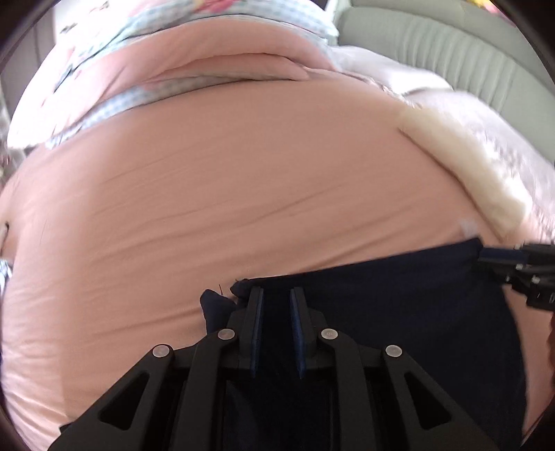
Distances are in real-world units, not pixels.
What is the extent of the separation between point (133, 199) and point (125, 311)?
4.30 inches

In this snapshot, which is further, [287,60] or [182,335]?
[287,60]

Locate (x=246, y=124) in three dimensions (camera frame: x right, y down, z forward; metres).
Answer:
(-0.037, -0.143, 0.246)

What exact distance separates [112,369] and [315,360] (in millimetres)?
124

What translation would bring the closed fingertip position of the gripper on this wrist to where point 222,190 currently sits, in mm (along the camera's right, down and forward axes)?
(-44, -73, 42)

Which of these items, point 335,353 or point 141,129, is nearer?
point 335,353

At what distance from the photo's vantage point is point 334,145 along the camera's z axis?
0.215 metres

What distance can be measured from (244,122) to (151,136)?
5.42 inches

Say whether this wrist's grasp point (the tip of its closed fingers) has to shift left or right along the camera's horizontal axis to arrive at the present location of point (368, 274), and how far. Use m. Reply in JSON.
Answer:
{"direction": "right", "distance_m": 0.059}

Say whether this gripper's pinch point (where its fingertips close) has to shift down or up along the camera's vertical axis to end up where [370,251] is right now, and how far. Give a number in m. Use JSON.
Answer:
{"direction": "up", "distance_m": 0.025}

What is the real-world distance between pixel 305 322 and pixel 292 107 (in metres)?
0.304

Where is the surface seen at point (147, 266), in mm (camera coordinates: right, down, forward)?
(-89, 21, 130)

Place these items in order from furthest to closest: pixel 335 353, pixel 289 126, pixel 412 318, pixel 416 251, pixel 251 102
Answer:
pixel 251 102 > pixel 289 126 > pixel 416 251 > pixel 412 318 > pixel 335 353

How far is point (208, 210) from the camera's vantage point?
159mm

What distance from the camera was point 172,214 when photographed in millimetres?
157

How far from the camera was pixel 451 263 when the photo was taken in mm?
128

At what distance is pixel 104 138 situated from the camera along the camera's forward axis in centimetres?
27.6

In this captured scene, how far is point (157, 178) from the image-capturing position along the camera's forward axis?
18.7 cm

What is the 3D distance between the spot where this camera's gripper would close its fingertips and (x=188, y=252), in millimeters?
64

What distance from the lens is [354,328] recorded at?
110 mm

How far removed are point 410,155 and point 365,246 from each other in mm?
164

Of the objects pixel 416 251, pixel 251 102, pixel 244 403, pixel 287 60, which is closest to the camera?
pixel 244 403

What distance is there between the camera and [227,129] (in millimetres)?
238

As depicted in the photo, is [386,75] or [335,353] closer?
[335,353]

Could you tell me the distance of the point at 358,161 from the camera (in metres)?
0.197

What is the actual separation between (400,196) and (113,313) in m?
0.246

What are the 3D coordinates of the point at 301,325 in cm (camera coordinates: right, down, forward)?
(1.0, 3.6, 8.1)
